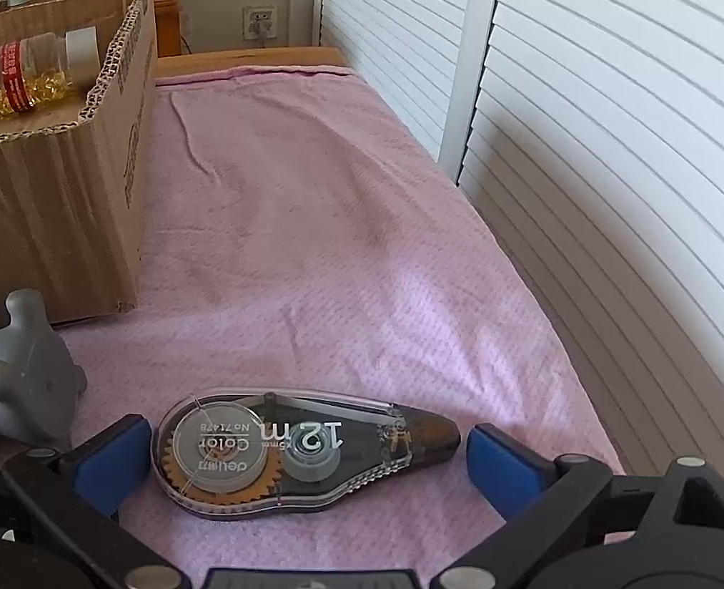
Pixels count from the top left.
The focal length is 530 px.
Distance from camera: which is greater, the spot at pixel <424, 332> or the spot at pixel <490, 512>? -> the spot at pixel <424, 332>
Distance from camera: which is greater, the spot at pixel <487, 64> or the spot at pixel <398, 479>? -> the spot at pixel <487, 64>
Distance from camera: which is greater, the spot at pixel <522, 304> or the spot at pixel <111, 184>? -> the spot at pixel <522, 304>
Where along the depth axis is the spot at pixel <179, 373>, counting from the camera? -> approximately 16.8 centimeters
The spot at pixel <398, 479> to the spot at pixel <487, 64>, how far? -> approximately 48.8 centimeters
